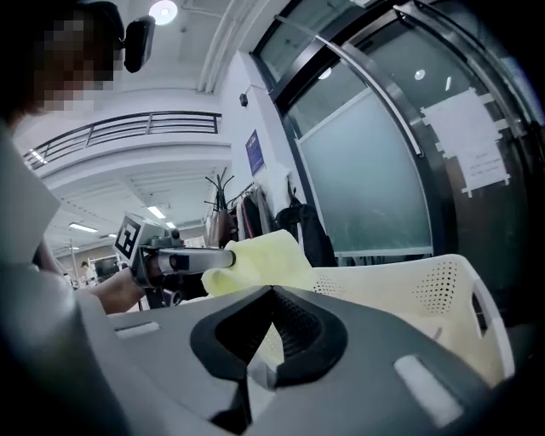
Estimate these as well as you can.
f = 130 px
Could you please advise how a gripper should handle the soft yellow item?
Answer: Pinch a fold of the fabric gently and lift it slowly so that it doesn't snag on anything nearby.
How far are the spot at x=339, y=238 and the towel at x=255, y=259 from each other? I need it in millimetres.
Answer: 1124 mm.
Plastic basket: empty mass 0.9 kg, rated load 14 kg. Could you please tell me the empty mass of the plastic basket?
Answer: The plastic basket has an empty mass of 0.9 kg.
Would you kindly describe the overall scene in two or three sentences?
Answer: This is a fisheye view of a bright indoor space with white walls and a railed upper level. In the foreground, a gripper faces a pale plastic basket and a piece of yellow fabric, with a second hand-held device nearby. Behind them are hanging clothes, a coat stand and a dark-framed glass door.
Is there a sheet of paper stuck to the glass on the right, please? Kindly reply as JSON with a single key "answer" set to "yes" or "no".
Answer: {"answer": "yes"}
